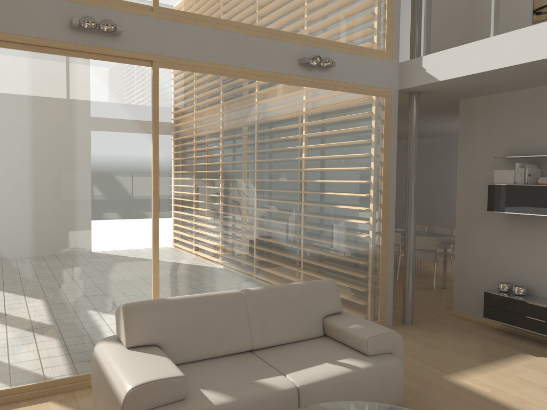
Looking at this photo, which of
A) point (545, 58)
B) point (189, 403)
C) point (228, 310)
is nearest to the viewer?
point (189, 403)

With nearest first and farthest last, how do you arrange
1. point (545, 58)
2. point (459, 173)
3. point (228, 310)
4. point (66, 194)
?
point (228, 310), point (66, 194), point (545, 58), point (459, 173)

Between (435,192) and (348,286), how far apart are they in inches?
264

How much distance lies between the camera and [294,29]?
4586mm

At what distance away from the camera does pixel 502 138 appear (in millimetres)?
5416

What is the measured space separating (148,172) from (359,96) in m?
2.40

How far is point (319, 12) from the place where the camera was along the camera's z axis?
4.72 m

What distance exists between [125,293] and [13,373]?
97cm

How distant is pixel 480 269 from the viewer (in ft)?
18.7

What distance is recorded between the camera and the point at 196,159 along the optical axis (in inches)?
163

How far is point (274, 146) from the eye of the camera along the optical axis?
4.54 metres

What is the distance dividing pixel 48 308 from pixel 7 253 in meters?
0.52

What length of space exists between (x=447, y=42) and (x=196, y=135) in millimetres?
3772

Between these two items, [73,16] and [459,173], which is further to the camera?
[459,173]

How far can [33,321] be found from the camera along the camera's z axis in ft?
11.8

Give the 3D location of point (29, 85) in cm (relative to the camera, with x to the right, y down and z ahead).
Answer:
(-180, -88, 349)

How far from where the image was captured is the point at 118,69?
3.80 metres

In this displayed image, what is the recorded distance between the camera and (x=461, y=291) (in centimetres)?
594

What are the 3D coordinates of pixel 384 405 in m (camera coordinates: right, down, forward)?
(0.65, 1.17, 2.76)

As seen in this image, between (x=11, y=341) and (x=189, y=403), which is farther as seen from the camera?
(x=11, y=341)

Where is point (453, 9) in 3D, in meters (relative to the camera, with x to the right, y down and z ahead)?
(2.27, -2.47, 5.97)

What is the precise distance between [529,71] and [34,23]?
4.18 m
